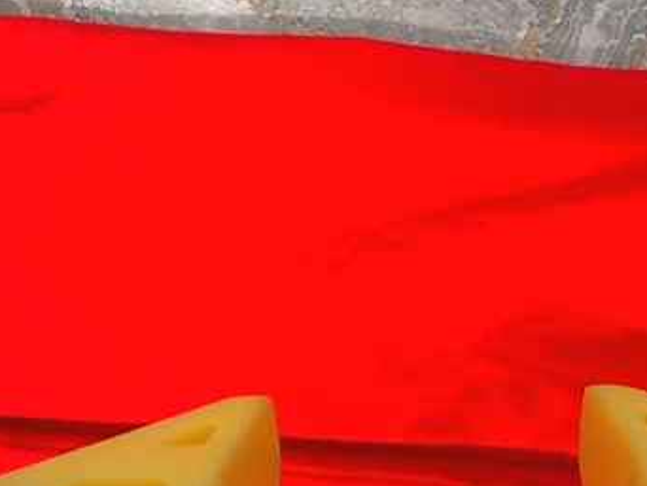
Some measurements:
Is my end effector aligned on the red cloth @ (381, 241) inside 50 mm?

yep

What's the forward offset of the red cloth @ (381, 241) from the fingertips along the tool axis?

0.083 m or so.

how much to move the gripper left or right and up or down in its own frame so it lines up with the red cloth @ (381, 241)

Move 0.010 m left and 0.025 m down.

